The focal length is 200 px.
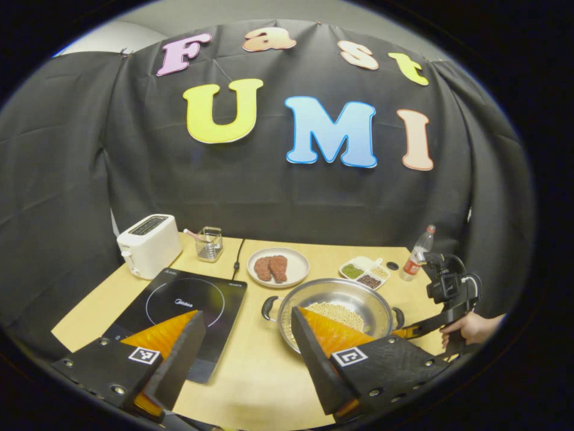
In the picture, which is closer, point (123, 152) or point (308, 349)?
point (308, 349)

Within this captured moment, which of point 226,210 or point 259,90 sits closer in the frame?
point 259,90

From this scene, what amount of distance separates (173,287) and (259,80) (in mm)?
853

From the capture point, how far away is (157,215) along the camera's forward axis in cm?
59.3

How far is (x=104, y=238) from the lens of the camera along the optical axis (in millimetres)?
623

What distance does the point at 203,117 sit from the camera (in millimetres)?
598

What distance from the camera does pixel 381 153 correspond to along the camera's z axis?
0.661 meters

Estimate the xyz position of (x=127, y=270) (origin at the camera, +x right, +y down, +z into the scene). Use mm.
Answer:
(-567, 230, 483)

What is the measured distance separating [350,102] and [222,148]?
546mm

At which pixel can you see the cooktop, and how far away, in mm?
[182,307], 361 mm

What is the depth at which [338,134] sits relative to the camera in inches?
25.15

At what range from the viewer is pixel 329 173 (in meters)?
0.697

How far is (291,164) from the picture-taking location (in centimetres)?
68.4

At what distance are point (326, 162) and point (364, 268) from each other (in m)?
0.465

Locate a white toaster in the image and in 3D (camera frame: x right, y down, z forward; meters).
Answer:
(149,244), at (-0.404, 0.099, 0.453)

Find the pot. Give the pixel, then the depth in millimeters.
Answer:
[340, 299], 491 millimeters

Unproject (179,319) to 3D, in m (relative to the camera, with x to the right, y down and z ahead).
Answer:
(-0.078, 0.092, 0.109)

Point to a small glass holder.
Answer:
[209, 244]

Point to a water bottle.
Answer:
[419,247]

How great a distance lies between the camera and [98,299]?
0.311 metres

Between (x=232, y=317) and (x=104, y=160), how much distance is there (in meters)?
1.021

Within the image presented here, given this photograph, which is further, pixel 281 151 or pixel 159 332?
pixel 281 151
